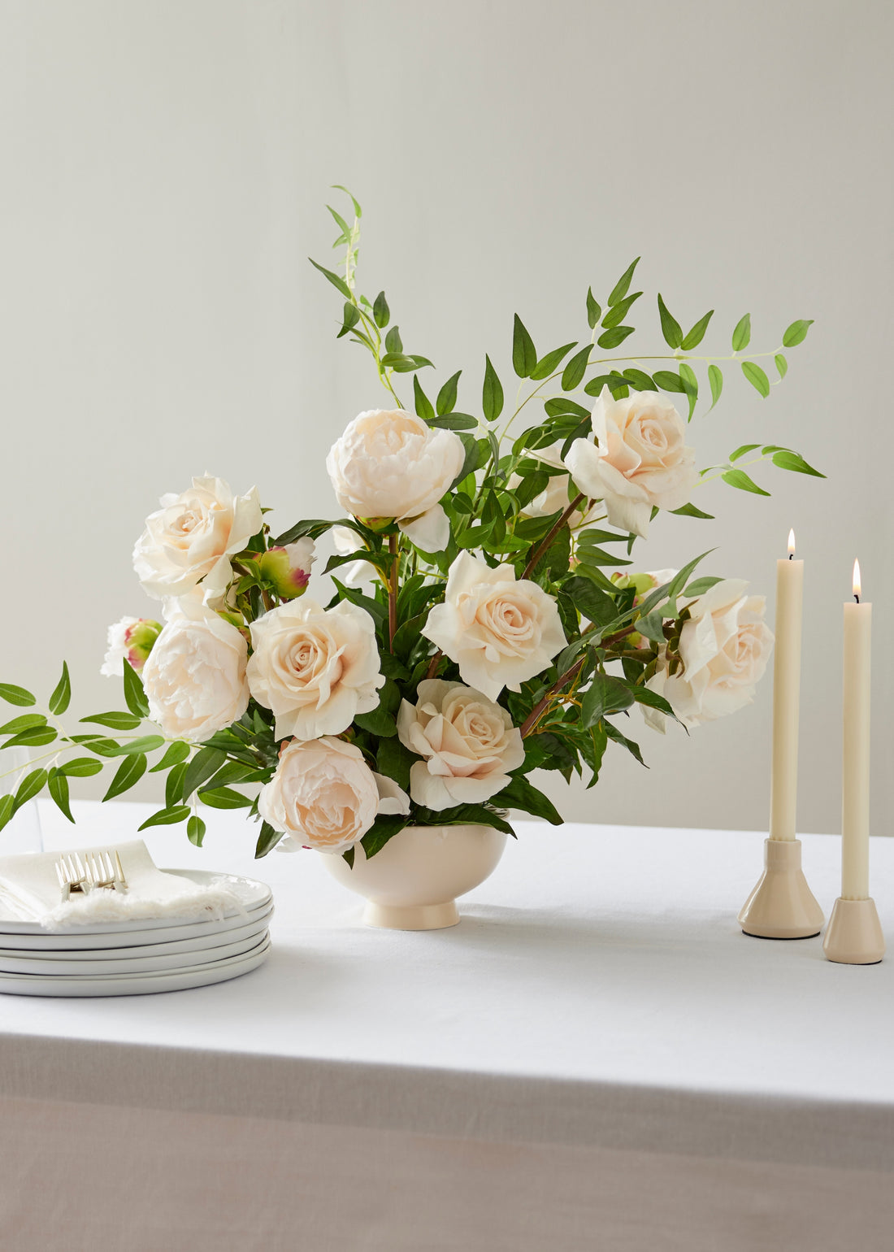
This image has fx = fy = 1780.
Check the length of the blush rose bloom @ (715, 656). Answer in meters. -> 0.128
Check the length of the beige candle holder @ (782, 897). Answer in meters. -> 0.082
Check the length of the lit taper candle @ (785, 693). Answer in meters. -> 0.254
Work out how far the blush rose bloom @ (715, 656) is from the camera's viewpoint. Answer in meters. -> 1.355
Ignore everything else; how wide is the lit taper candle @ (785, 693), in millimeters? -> 21
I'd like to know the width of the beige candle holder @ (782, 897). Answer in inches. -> 2.2
